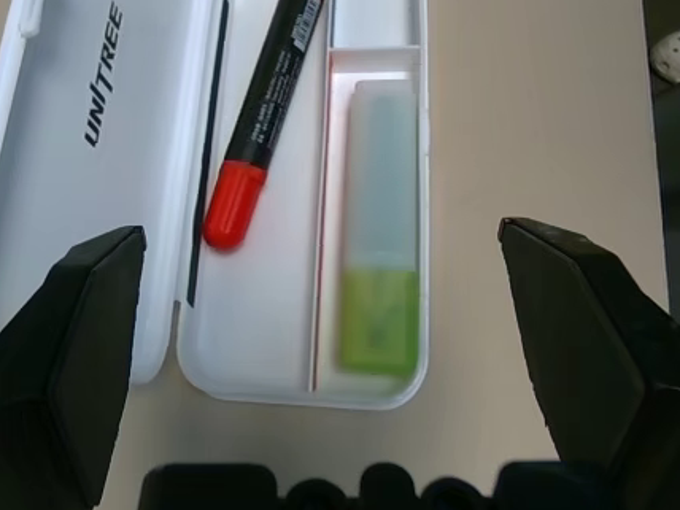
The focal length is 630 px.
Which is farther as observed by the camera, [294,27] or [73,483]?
[294,27]

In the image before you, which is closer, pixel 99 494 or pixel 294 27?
pixel 99 494

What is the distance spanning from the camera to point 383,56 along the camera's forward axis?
255mm

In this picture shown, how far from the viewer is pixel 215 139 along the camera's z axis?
9.69 inches

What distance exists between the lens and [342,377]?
0.221 metres

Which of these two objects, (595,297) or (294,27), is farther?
(294,27)

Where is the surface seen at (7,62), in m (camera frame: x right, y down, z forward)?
(-0.088, -0.051, 0.155)

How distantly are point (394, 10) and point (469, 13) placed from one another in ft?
0.102

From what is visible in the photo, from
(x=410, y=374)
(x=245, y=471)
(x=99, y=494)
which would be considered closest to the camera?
(x=245, y=471)

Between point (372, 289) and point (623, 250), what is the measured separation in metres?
0.091

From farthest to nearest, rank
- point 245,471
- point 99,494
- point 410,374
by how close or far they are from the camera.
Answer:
point 410,374 → point 99,494 → point 245,471

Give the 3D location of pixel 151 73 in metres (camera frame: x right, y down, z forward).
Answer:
(-0.070, -0.067, 0.224)

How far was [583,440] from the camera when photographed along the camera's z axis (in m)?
0.094

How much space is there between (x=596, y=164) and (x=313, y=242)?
10.9 cm

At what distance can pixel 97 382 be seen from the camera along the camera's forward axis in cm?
9.4

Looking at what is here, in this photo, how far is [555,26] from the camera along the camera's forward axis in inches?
10.32

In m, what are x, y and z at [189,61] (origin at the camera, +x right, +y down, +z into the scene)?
(-0.061, -0.078, 0.246)

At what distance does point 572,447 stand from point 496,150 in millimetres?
166

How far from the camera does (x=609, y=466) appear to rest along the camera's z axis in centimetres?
8.6

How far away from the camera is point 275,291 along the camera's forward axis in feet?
0.752

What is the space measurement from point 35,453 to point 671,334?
3.31 inches

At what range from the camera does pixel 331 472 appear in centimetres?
21.2

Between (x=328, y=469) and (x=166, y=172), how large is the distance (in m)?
0.119
